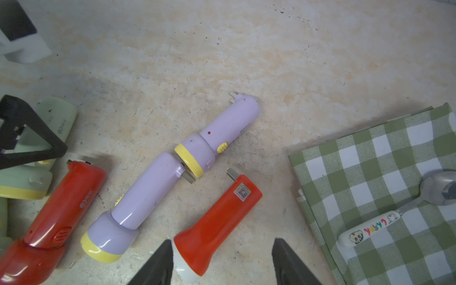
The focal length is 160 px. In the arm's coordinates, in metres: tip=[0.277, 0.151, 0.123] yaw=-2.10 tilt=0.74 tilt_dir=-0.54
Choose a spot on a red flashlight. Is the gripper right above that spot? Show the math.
Red flashlight: at (217, 222)
Going straight down, the gripper lands at: (225, 224)
Error right in the image ≈ -0.010 m
Error up in the image ≈ 0.003 m
Image right, in the arm's axes = (cos(yaw), sin(yaw)) = (cos(-2.10), sin(-2.10)) = (-0.505, -0.863)
Image up, in the arm's axes = (-sin(yaw), cos(yaw)) = (0.863, -0.505)
Move = error right × image right + error up × image up = -0.010 × (-0.505, -0.863) + 0.003 × (0.863, -0.505) = (0.008, 0.007) m
Goal = tip + move = (0.277, 0.151) + (0.008, 0.007) = (0.285, 0.158) m
Length of the move = √(0.008² + 0.007²) = 0.011 m
Lined up (within 0.02 m)? 0.011 < 0.02, so yes
